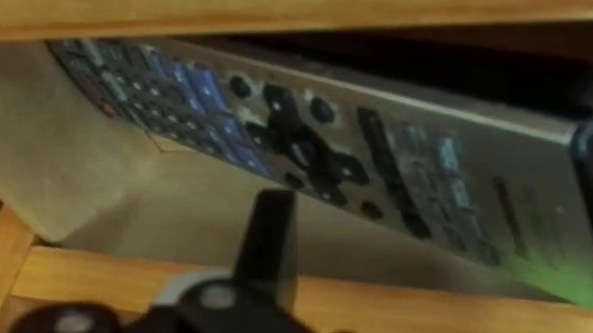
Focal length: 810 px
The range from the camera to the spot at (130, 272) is 256 mm.
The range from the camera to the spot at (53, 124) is 262 mm.
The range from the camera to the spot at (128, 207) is 293 mm.
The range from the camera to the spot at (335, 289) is 232 mm.
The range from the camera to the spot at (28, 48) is 249 mm.
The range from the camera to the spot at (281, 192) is 152 mm.
